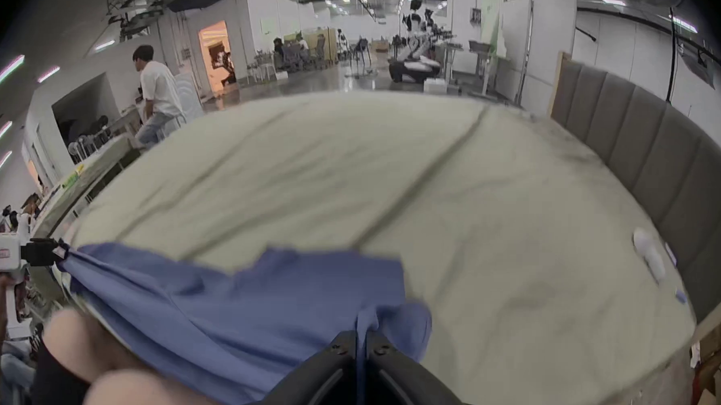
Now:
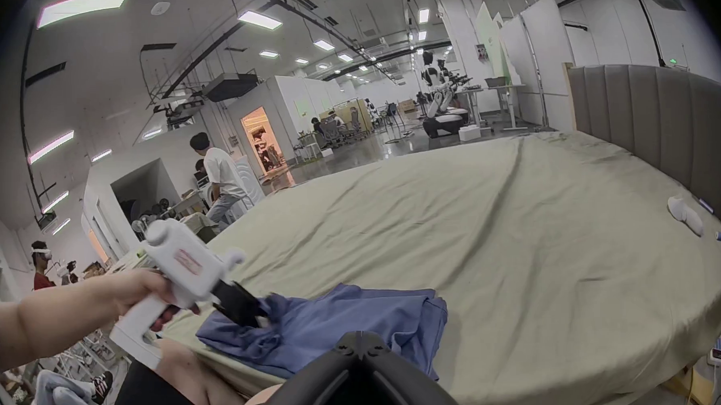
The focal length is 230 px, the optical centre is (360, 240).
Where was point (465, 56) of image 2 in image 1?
[457, 15]
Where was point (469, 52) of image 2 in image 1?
[462, 12]
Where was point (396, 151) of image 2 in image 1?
[355, 86]
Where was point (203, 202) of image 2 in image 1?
[139, 119]
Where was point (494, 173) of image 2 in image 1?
[441, 132]
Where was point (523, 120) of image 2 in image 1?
[495, 90]
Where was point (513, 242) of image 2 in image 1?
[436, 224]
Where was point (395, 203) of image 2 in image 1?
[315, 143]
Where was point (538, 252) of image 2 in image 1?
[464, 247]
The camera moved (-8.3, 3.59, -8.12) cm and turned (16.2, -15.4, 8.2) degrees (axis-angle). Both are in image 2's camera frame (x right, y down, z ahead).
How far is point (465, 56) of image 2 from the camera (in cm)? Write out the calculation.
Match in image 1: (457, 15)
Lens distortion: too large to triangulate
Estimated depth ~ 412.6 cm
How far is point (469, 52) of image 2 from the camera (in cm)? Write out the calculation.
Match in image 1: (462, 12)
Lens distortion: too large to triangulate
Estimated depth ~ 400.7 cm
